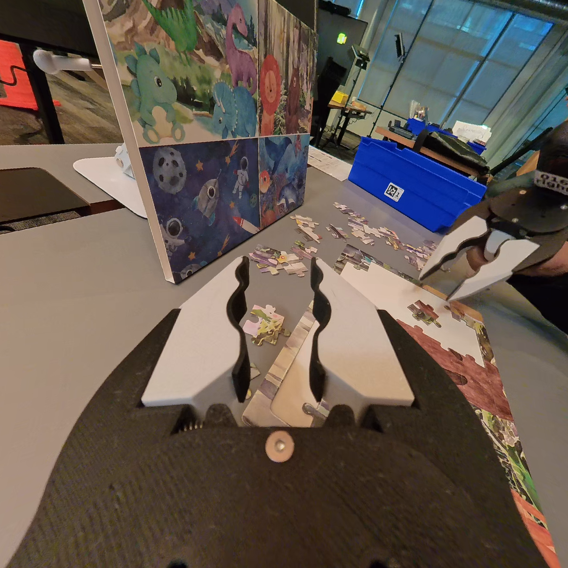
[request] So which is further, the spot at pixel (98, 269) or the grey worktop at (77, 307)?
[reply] The spot at pixel (98, 269).
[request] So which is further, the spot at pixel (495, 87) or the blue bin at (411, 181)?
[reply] The spot at pixel (495, 87).
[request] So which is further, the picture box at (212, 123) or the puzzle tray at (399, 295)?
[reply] The puzzle tray.
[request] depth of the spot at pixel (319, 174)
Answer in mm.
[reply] About 614 millimetres.
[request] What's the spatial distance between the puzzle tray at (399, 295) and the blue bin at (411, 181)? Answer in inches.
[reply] About 14.0 inches.
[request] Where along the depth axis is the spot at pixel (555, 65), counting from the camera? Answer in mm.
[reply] About 4033 millimetres.
